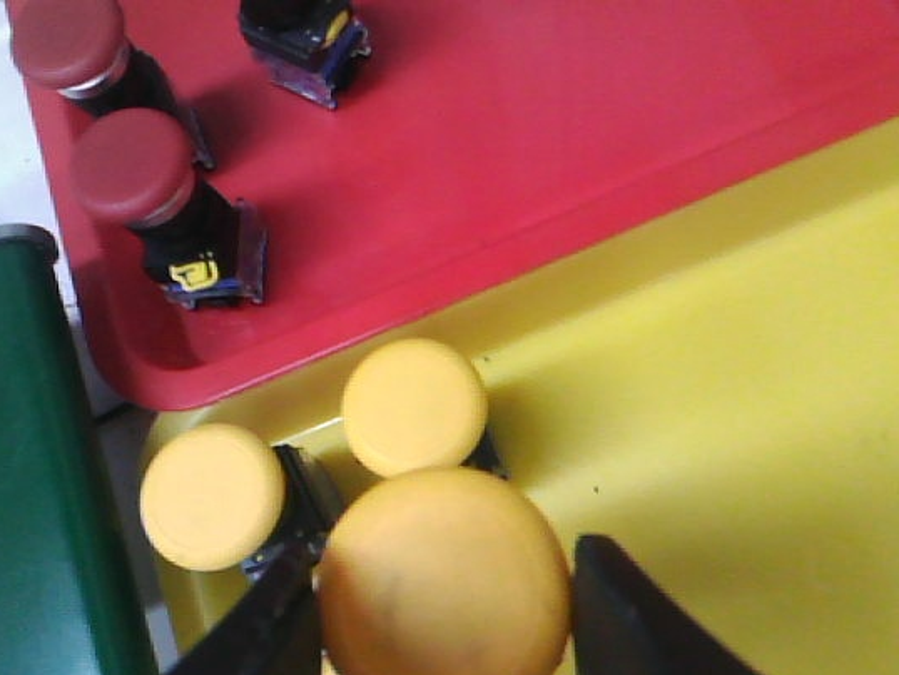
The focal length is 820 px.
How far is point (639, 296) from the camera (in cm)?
28.5
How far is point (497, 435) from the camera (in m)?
0.28
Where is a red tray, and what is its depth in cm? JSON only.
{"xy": [505, 134], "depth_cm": 31.0}
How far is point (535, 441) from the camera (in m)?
0.28
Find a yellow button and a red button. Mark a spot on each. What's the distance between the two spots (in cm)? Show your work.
Yellow button: at (213, 492), depth ~ 21.2 cm
Red button: at (131, 167), depth ~ 24.1 cm
Gap across the image ~ 9.6 cm
Depth gap = 24.1 - 21.2 = 2.9 cm
Total distance = sqrt(gap across the image**2 + depth gap**2) = sqrt(9.6**2 + 2.9**2) = 10.0 cm
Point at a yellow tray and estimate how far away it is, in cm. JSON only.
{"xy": [736, 388], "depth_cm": 27.2}
